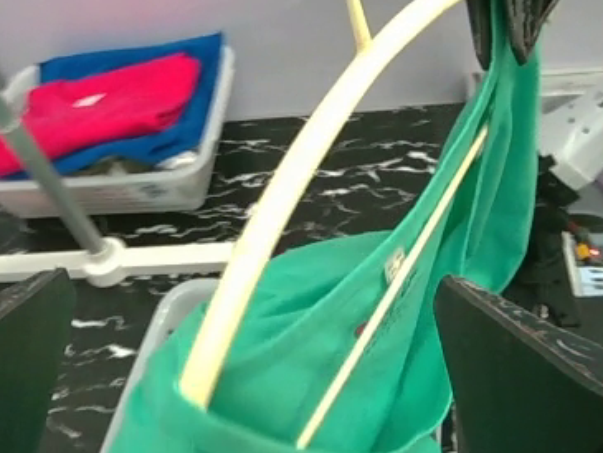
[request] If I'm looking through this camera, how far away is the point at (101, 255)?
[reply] 76.6 centimeters, roughly.
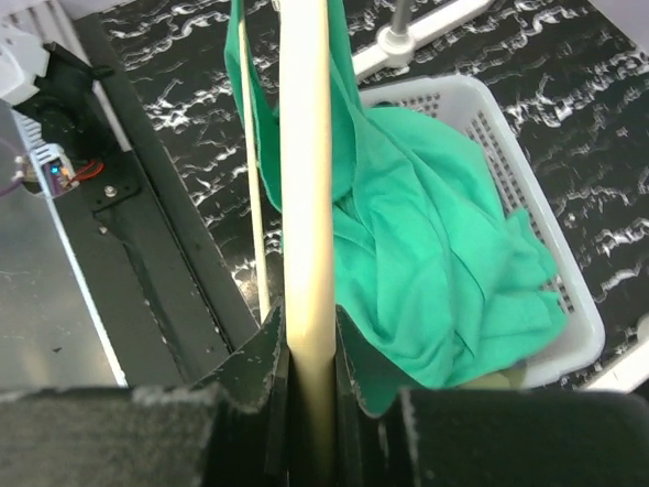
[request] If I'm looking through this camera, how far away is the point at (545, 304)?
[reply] 38.2 centimeters, roughly.
